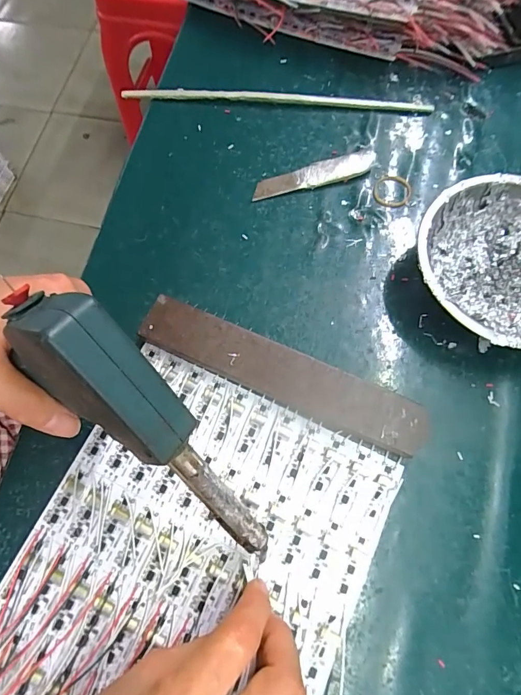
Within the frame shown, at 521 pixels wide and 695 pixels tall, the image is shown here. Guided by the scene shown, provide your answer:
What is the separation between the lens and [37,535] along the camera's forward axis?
254mm

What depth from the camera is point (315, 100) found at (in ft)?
1.15

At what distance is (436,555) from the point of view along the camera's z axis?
249 millimetres

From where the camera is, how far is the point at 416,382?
0.28 m

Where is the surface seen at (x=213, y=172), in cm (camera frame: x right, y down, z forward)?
(-4.0, -14.9, 33.3)

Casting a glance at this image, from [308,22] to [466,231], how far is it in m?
0.25

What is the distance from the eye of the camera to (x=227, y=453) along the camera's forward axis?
0.878ft

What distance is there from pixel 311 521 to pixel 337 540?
0.02 metres

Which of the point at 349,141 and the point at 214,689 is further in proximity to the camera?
the point at 349,141

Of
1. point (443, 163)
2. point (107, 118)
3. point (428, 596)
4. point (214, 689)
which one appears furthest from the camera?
point (107, 118)

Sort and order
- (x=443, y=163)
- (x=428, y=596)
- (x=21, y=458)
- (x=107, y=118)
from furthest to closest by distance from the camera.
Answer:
(x=107, y=118)
(x=443, y=163)
(x=21, y=458)
(x=428, y=596)

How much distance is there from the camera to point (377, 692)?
0.23 m

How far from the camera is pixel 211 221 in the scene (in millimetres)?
321

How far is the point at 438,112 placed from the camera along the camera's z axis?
34.4cm

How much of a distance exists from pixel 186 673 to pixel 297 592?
0.09 m

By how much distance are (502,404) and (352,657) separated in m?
0.18

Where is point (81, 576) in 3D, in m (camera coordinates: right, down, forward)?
(-0.110, 0.140, 0.247)

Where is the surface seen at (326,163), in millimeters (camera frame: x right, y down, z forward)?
(54, -152, 326)

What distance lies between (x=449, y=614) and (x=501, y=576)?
0.04m

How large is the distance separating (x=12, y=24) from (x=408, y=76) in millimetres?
2055

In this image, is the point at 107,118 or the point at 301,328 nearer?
the point at 301,328

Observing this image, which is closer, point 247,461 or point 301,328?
point 247,461

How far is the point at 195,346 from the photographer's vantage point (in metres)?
0.27
